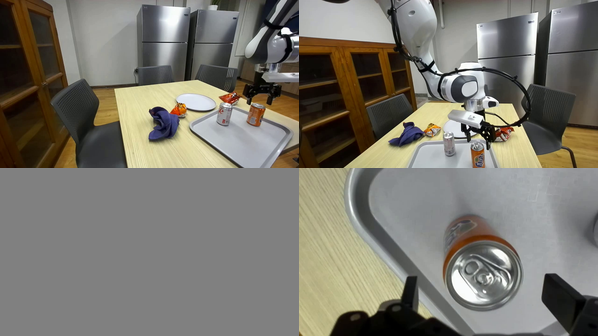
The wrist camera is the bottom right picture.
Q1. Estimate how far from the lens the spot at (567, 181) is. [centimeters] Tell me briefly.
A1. From the lens, the spot at (567, 181) is about 24cm away.

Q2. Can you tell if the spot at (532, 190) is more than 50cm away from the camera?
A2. no

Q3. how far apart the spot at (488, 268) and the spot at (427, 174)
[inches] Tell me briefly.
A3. The vector from the spot at (488, 268) to the spot at (427, 174) has a length of 5in.

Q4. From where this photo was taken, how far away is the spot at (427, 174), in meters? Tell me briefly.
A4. From the viewpoint of this photo, the spot at (427, 174) is 0.24m away.

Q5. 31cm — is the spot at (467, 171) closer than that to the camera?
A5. yes

